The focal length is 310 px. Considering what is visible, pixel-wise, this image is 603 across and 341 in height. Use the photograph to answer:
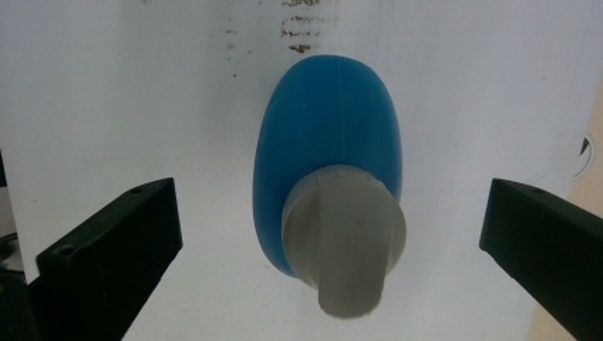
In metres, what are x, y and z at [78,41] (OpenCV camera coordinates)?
(-0.165, -0.097, 0.229)

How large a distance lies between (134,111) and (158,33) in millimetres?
63

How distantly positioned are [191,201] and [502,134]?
280mm

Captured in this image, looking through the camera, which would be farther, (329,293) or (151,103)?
(151,103)

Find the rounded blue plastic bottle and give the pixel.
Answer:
(327, 164)

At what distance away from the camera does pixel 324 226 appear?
74 mm

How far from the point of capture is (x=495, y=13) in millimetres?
245

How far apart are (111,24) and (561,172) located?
402 millimetres

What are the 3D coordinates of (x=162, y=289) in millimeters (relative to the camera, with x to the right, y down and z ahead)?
(-127, 110, 285)

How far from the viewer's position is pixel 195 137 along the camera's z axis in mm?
253

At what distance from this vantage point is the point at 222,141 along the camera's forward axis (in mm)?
255

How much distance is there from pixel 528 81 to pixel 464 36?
7.1cm

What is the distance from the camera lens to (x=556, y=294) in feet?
0.238

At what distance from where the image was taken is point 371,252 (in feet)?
0.241

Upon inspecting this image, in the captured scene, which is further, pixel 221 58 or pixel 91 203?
pixel 91 203

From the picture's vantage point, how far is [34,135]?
24.3cm

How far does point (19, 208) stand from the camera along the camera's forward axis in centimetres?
25.7
